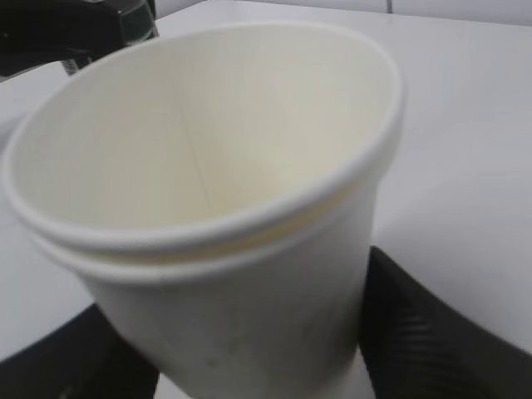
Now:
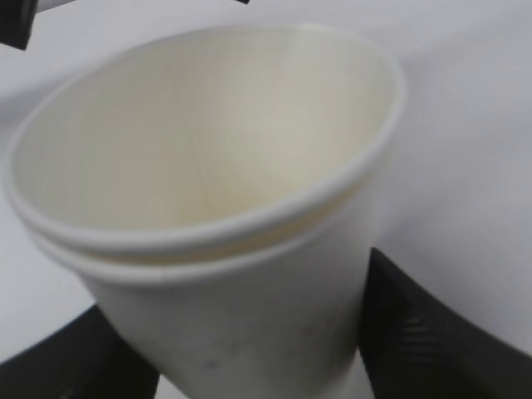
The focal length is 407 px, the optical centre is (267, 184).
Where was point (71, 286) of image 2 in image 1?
[17, 273]
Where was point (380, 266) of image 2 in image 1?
on the gripper
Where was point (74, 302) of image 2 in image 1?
[21, 282]
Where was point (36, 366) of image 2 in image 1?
on the gripper
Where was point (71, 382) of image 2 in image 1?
on the gripper
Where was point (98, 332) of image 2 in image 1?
on the gripper
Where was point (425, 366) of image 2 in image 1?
on the gripper
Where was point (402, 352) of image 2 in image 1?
on the gripper
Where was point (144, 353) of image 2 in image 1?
on the gripper
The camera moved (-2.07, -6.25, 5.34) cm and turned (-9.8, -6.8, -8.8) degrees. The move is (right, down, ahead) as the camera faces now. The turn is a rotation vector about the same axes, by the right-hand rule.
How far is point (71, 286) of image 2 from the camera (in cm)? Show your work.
In image 1: (17, 273)
Lens distortion: small
Corrected for the turn = (17, 273) rotated by (9.8, 6.8, 8.8) degrees = (78, 166)
Shift in y = 166 - 286 = -120 px
Pixels from centre = 166 - 184 = -18 px
Depth = (focal length × move down - pixels from centre × move ahead) / shift = (407 × (-6.25) - (-18) × 5.34) / (-120) = (-2543.75 - (-96.12)) / (-120) = -2447.63 / (-120) = 20.4 cm
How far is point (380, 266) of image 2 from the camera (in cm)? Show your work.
In image 1: it moves with the camera, so can't triangulate
Estimated depth ≈ 10.2 cm
